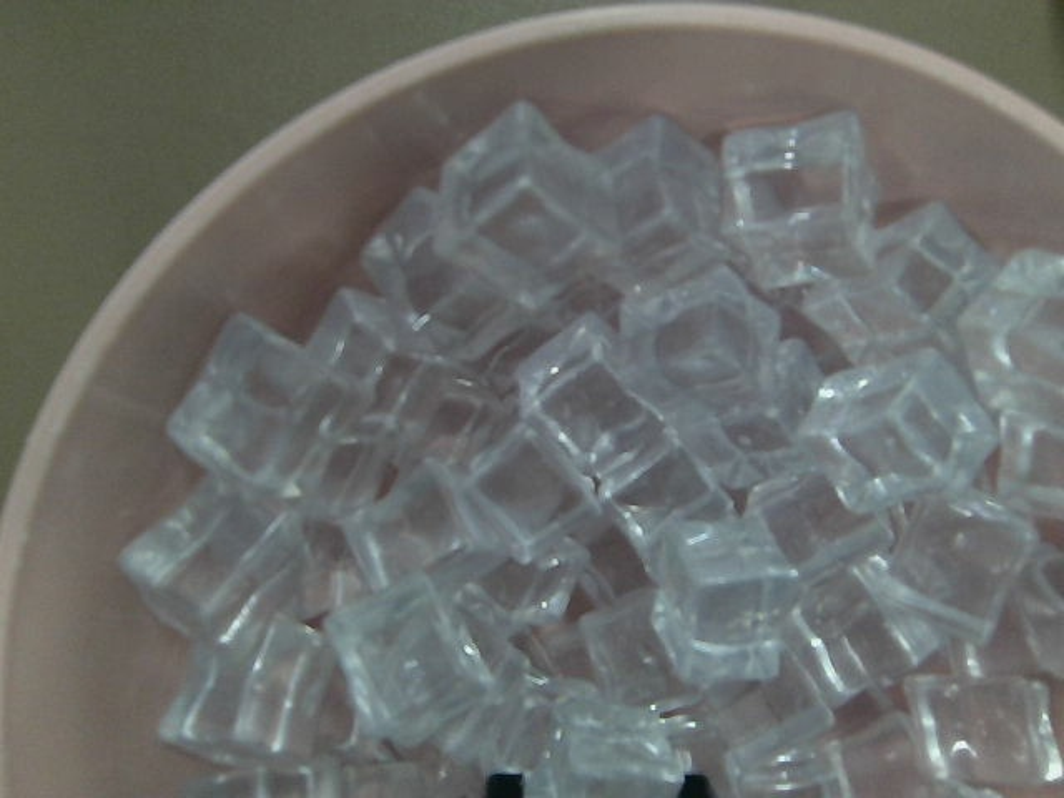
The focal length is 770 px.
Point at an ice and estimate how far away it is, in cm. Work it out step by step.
Location: (895, 431)
Endpoints: (878, 365), (914, 496)
Size in the image = √((914 − 878)² + (496 − 365)²) = 136 px
Physical size ≈ 2.5 cm
Distance from the camera = focal length × physical size ÷ size in the image = 770 × 2.5 ÷ 136 = 14.2 cm
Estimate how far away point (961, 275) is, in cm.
13.9
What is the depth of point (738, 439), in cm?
15.3
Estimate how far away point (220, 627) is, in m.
0.132
